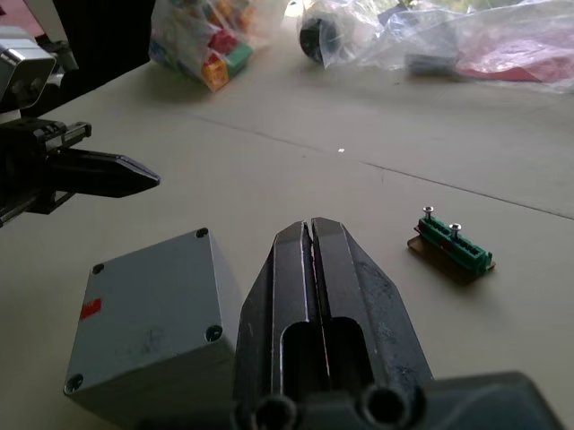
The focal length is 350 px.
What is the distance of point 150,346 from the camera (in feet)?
0.469

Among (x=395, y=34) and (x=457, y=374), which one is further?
(x=395, y=34)

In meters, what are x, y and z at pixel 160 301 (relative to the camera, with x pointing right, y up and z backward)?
(-0.058, -0.041, -0.160)

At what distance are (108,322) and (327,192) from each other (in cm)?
17.9

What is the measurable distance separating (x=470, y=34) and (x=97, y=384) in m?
0.430

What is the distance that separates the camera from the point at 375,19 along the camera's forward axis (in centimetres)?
41.9

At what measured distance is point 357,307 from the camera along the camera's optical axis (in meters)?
0.064

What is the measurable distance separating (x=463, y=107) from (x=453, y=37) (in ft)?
0.283

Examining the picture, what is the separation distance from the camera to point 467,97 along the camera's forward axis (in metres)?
0.355

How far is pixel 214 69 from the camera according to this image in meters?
0.484

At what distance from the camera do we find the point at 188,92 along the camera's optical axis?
0.501 metres

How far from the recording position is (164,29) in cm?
50.3

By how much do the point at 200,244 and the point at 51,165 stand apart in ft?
0.365

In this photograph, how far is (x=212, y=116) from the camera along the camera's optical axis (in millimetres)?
426

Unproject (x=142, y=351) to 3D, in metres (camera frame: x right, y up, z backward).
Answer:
(-0.059, -0.057, -0.142)

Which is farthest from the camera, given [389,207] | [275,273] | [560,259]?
[389,207]

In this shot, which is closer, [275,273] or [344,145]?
[275,273]

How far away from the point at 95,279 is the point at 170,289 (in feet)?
0.161

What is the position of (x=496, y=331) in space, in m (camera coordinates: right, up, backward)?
(0.105, -0.060, -0.174)

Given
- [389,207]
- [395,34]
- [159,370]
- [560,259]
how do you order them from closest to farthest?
[159,370], [560,259], [389,207], [395,34]

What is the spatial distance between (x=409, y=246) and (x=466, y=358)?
3.02 inches

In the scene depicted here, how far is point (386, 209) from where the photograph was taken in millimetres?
255
